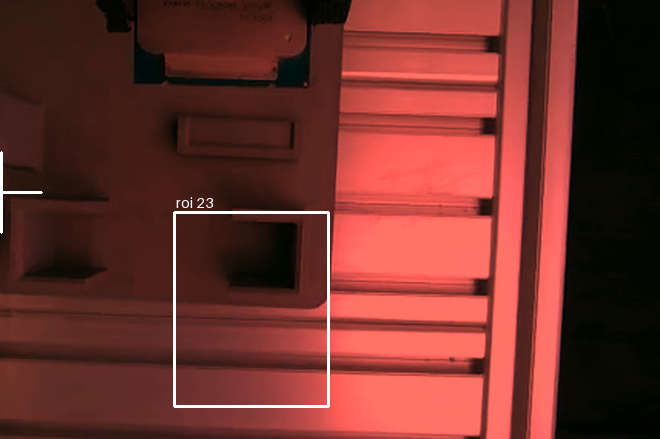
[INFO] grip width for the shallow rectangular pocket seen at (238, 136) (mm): 18
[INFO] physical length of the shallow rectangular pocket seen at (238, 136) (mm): 55
